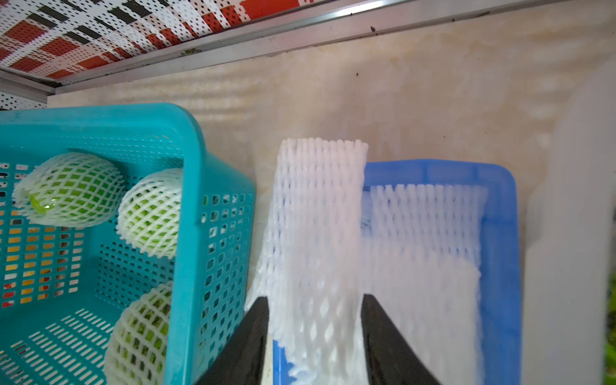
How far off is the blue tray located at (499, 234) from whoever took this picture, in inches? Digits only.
4.2
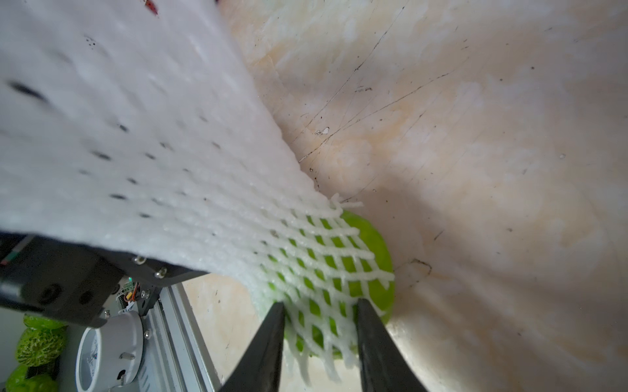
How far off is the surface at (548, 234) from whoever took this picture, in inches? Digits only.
4.1
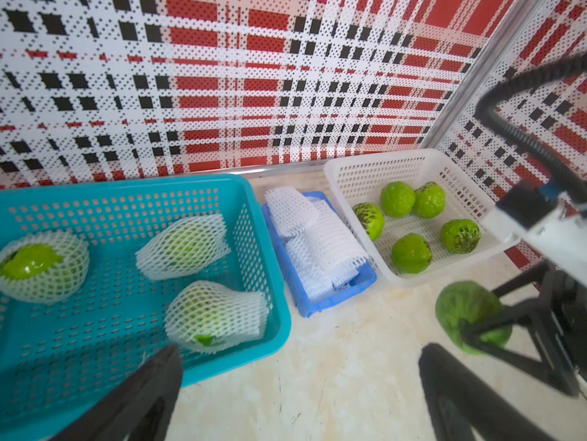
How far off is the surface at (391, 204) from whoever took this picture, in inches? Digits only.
20.9
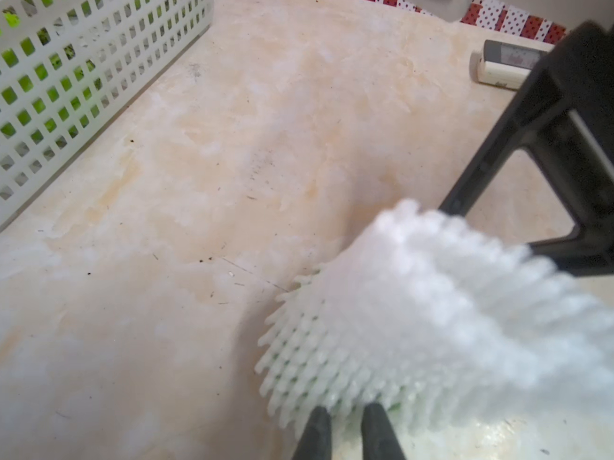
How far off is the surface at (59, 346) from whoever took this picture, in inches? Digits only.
6.9
